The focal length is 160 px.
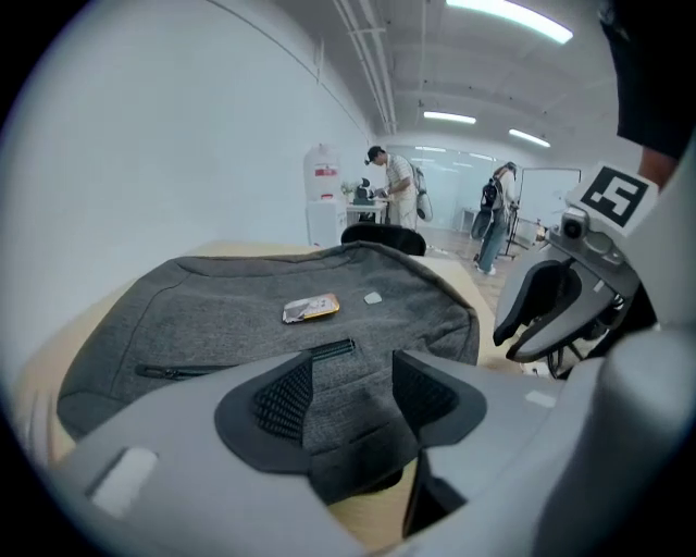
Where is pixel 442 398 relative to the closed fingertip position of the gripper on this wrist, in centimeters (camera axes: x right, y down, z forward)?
(2.9, -0.4, -5.8)

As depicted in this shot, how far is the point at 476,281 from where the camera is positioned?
1.827 metres

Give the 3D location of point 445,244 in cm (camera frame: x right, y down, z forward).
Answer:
(194.3, -64.3, 301.7)

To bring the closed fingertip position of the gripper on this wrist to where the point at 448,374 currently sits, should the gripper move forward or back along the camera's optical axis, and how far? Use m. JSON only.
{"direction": "back", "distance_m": 0.053}

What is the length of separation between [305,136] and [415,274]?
58.63 inches

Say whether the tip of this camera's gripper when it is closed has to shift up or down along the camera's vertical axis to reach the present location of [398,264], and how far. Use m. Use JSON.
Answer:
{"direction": "up", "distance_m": 0.071}

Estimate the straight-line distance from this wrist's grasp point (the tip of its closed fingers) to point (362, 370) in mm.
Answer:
29

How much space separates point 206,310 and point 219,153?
0.840 metres

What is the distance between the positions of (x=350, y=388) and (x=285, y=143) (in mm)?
1350

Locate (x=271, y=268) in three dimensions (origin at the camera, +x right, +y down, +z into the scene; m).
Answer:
(-0.132, -0.013, 0.265)

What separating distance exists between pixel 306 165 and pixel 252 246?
0.990 metres

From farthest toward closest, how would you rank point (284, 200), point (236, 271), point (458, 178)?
point (458, 178) > point (284, 200) > point (236, 271)

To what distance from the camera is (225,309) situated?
155 mm

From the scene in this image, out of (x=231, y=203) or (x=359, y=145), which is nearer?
(x=231, y=203)

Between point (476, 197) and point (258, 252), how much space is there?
15.565 ft

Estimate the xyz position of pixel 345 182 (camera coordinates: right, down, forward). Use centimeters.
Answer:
(-4.8, -119.6, 192.8)

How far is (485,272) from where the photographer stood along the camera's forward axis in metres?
2.004

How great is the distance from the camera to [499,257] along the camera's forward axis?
8.410 ft

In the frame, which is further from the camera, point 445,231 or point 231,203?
point 445,231

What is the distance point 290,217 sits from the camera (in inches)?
45.44

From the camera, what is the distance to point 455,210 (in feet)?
11.757

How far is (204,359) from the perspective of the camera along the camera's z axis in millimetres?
103

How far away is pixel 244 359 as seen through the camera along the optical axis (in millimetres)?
117

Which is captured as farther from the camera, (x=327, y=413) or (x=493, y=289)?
(x=493, y=289)

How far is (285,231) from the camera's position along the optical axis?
1.132m

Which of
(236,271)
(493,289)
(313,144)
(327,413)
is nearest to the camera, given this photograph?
(327,413)

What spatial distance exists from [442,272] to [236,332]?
407 mm
